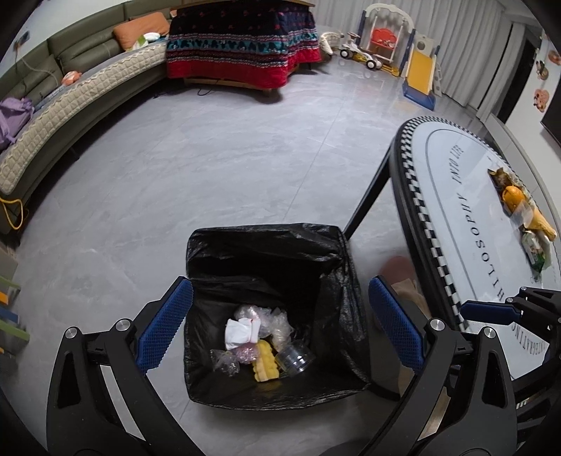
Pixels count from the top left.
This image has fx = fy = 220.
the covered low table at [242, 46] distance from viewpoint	90.6 centimeters
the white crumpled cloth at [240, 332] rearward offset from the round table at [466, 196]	17.0 centimeters
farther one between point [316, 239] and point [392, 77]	point [392, 77]
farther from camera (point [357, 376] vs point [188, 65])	point [188, 65]
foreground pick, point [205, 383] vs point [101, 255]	point [205, 383]
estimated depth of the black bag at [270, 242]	42.2 centimeters
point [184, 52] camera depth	96.6 centimeters
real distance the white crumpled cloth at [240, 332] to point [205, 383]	15.6 centimeters
